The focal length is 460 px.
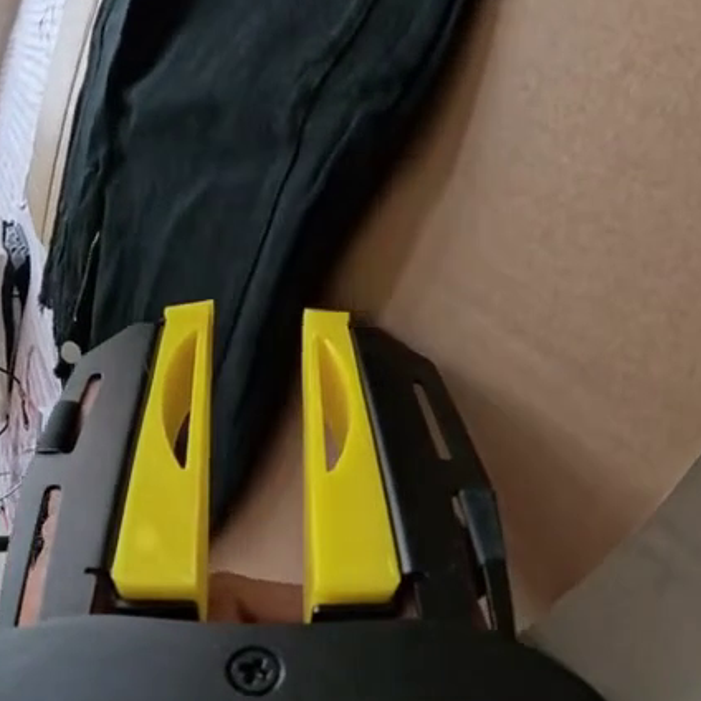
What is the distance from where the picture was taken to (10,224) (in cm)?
105.0

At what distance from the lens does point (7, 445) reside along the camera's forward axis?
974 millimetres

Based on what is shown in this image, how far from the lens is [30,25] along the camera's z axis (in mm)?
1179

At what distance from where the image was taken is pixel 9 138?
1.281 meters

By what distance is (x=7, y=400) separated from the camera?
99.7cm
